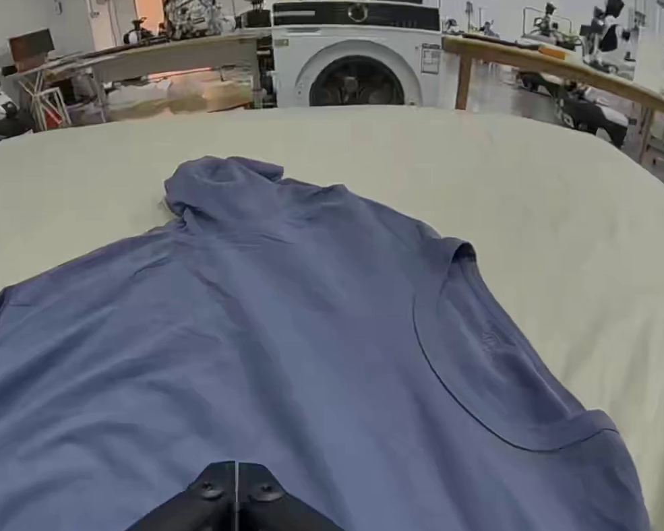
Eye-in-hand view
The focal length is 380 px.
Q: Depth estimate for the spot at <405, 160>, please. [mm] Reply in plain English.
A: In camera coordinates, the spot at <405, 160> has a depth of 564 mm.
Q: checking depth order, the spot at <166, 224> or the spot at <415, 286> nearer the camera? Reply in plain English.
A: Out of the spot at <166, 224> and the spot at <415, 286>, closest to the camera is the spot at <415, 286>.
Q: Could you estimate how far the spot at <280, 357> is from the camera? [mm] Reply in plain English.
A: The camera sees the spot at <280, 357> at a depth of 251 mm.
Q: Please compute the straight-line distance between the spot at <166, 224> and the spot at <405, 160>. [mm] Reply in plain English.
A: The Euclidean distance from the spot at <166, 224> to the spot at <405, 160> measures 357 mm.
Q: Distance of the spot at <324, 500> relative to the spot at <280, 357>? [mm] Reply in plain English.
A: The Euclidean distance from the spot at <280, 357> to the spot at <324, 500> measures 102 mm.
